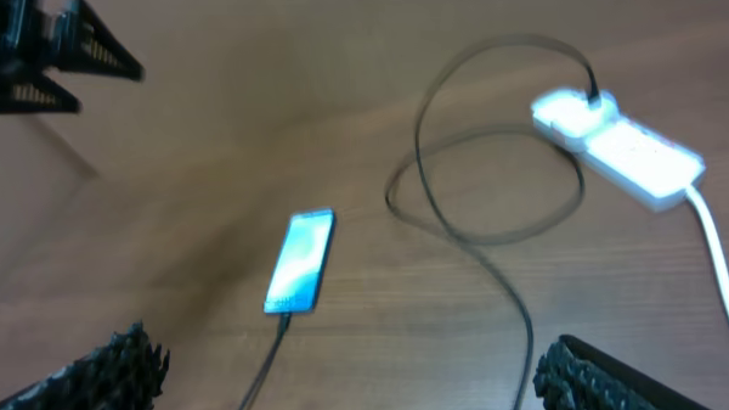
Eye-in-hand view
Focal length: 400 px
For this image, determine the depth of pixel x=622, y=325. 35.0 centimetres
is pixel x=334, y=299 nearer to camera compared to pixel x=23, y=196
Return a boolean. True
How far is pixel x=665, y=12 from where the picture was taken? 57.2 centimetres
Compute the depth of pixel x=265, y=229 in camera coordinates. 62.7 centimetres
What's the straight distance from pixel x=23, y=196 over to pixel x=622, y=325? 118.5 centimetres
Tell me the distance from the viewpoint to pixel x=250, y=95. 77.9 centimetres
